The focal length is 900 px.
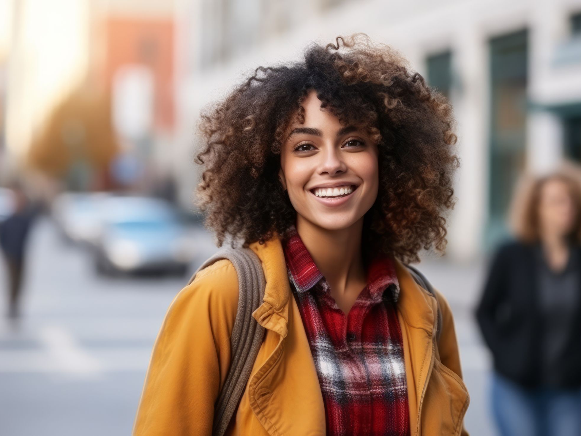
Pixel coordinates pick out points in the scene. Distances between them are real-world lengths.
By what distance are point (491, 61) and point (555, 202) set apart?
1657cm

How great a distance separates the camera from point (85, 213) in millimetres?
31888

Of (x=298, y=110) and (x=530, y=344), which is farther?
(x=530, y=344)

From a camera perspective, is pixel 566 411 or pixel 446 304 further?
pixel 566 411

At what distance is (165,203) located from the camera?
4099 centimetres

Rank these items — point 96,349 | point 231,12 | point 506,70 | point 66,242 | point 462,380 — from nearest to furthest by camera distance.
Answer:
1. point 462,380
2. point 96,349
3. point 506,70
4. point 66,242
5. point 231,12

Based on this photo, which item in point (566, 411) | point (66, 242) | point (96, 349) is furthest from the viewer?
point (66, 242)

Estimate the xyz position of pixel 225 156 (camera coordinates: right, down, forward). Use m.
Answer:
(-0.18, -0.17, 2.52)

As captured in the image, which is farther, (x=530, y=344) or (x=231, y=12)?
(x=231, y=12)

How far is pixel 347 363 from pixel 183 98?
51.1 metres

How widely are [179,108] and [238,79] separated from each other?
52.6 metres

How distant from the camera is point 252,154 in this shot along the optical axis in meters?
2.41

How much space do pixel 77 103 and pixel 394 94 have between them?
69.1m

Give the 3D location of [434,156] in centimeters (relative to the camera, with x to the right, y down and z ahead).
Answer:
(42, -18, 261)

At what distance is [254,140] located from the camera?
7.90 ft

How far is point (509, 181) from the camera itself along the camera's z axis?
19864 mm

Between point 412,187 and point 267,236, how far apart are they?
1.49 ft

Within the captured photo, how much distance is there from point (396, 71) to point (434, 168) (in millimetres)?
323

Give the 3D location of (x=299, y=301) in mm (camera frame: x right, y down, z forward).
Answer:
(24, 216, 2319)

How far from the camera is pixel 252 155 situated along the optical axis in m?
2.42

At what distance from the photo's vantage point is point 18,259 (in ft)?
43.1

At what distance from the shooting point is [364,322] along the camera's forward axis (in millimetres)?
2403

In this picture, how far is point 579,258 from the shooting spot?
4.30 m
